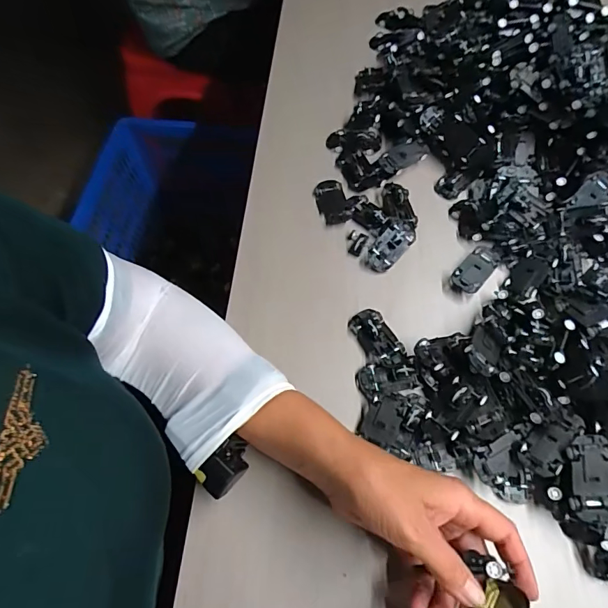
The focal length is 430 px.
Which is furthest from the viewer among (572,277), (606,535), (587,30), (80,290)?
(587,30)

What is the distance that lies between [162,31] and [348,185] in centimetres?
79.7

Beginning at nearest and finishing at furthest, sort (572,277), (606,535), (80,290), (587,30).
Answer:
(80,290), (606,535), (572,277), (587,30)

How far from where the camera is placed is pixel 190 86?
115.3 cm

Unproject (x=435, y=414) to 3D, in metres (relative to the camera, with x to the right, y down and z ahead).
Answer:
(0.113, 0.095, 0.367)

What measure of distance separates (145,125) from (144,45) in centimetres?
18.9

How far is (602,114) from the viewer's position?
0.43m

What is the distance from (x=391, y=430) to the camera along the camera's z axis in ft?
1.21

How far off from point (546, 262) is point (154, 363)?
15.32 inches

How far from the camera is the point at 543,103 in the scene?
45.0 cm

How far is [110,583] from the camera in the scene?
23.2 cm

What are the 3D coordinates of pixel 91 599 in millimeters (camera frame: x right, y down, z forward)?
(-109, 152, 219)

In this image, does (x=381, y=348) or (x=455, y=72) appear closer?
(x=381, y=348)

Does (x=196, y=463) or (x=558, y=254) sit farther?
(x=558, y=254)

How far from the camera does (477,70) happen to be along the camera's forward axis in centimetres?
50.3

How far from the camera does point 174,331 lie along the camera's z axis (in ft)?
1.20

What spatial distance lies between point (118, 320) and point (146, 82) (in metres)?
1.09

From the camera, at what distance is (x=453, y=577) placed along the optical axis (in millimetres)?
266

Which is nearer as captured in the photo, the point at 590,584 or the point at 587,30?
the point at 590,584

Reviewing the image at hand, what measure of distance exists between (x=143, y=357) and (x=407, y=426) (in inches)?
9.30

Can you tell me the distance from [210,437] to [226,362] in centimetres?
6.0

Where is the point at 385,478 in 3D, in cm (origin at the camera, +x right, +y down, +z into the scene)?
(5.4, 11.5, 28.1)

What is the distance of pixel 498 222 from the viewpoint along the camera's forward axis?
45.3cm
